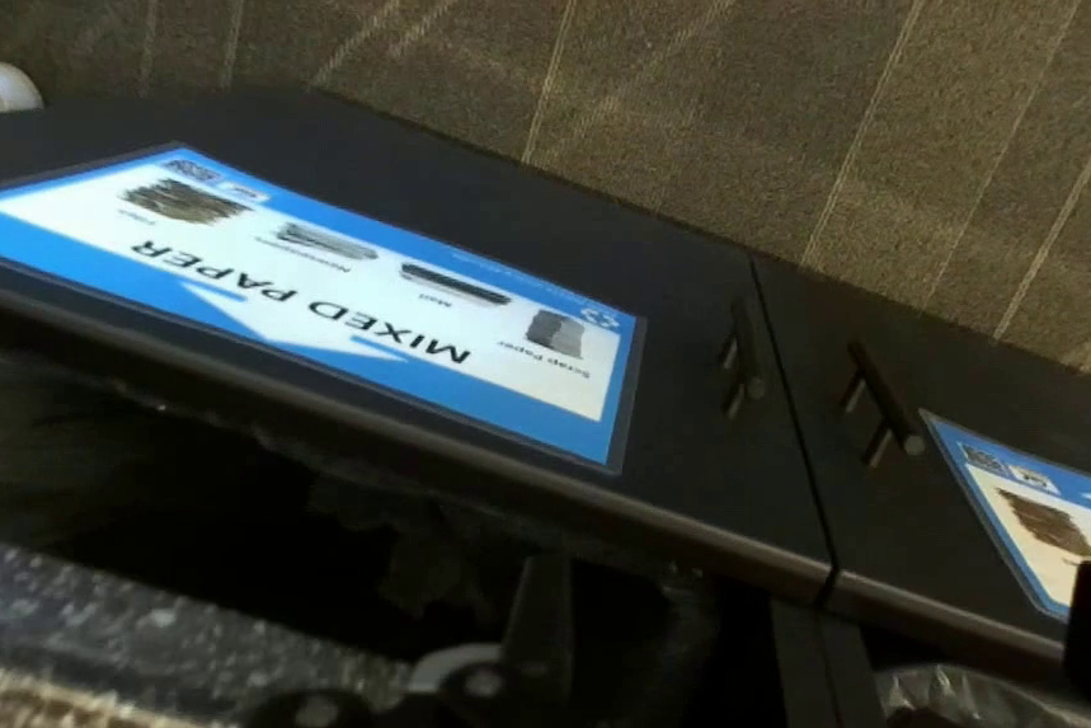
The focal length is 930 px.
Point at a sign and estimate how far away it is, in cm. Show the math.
Pixel: (160, 230)
Opposite edges: (24, 181), (630, 388)
Apparent size = √((630 - 24)² + (388 - 181)²) = 640 px
Real size ≈ 28.3 cm
Depth = focal length · real size / apparent size = 930 · 28.3 / 640 = 41.1 cm
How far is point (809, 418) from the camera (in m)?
0.49
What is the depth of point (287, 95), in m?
0.77
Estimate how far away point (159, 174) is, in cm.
48.0
